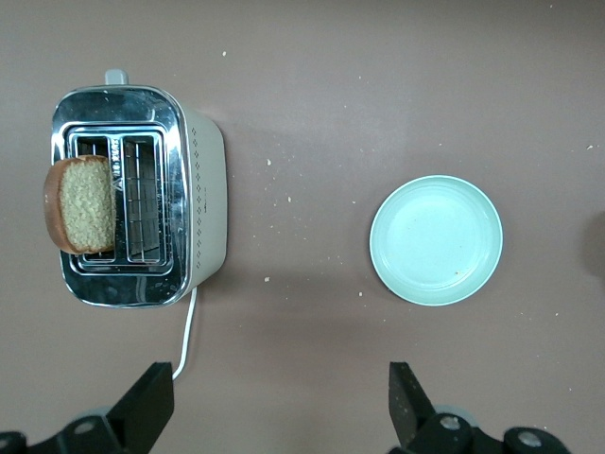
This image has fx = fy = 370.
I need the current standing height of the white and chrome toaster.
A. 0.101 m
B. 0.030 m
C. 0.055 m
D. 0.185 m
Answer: D
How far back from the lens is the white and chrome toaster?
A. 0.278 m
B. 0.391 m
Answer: B
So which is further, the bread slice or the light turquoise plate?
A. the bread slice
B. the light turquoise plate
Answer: B
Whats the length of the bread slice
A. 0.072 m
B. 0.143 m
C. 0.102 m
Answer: C
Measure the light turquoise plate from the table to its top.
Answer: 0.015 m
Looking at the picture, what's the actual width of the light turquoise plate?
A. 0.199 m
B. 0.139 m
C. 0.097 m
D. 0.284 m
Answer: A
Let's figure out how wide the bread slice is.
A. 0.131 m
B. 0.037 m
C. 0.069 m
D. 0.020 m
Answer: C
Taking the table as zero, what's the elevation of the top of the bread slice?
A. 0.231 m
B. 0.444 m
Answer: A
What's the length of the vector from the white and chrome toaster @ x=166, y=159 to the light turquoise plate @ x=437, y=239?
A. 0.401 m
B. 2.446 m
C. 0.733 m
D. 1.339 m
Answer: A
